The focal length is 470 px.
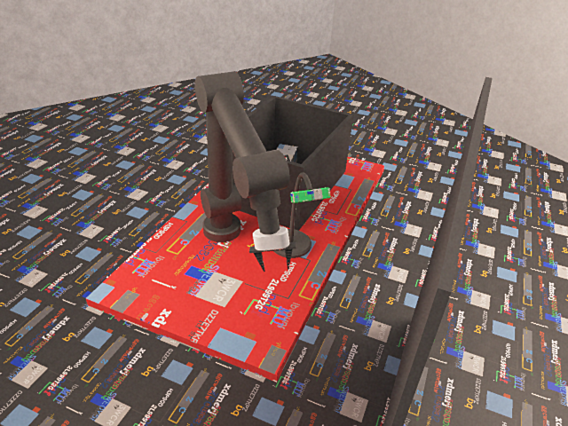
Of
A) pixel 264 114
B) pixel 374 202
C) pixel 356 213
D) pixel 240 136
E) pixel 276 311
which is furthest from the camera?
pixel 374 202

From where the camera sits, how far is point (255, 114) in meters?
1.552

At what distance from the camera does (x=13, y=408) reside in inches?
66.80

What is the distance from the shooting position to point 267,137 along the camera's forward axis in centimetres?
169.2

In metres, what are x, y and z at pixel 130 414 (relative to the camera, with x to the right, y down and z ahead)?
(-0.553, 0.729, 1.697)

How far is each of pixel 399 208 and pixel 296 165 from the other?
1.682 metres

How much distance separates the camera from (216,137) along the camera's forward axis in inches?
45.46

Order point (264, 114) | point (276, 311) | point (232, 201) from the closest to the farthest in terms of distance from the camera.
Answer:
1. point (276, 311)
2. point (232, 201)
3. point (264, 114)

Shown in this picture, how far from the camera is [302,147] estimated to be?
171.2 centimetres

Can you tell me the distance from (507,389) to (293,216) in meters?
1.239

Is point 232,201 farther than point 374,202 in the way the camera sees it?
No

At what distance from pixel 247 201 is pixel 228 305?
386 millimetres

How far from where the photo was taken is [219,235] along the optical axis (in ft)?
4.346

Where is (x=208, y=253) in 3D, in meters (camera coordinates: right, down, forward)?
(-0.211, 0.112, 1.306)

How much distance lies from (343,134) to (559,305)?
148.7 cm

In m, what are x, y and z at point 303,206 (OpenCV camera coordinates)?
(0.059, -0.020, 1.378)

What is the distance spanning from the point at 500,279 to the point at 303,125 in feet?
4.573

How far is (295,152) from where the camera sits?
165.7 cm

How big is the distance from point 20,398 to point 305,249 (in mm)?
1254

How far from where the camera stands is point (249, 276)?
4.067 feet

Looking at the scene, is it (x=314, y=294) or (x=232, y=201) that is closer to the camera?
(x=314, y=294)

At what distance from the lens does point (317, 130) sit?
1.646 m

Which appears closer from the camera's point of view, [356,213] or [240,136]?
[240,136]
